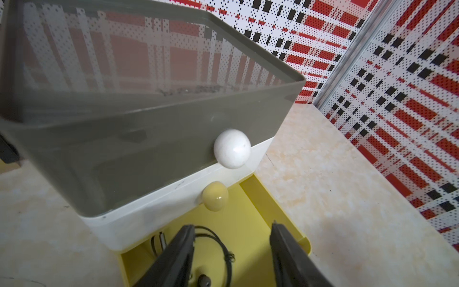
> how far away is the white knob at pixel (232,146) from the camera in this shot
11.4 centimetres
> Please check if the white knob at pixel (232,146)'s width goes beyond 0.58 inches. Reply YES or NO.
YES
